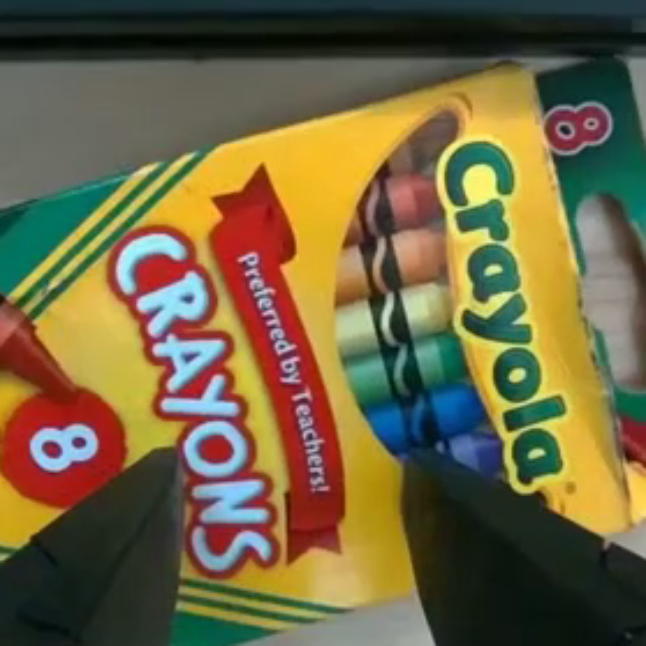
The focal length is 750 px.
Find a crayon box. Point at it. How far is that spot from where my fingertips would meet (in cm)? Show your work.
Where the fingertips would meet: at (300, 476), depth ≈ 11.0 cm
Crayon box: at (283, 304), depth ≈ 10.0 cm
Forward = object depth - fingertip depth = 10.0 - 11.0 = -1.0 cm
Right of the fingertips ≈ -0.3 cm
Down from the fingertips ≈ -2.4 cm
Distance = √(forward² + right² + down²) = √((-1.0)² + (-0.3)² + (-2.4)²) = 2.6 cm
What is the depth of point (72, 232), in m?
0.099
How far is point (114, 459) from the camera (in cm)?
10.2
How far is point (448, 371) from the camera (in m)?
0.102
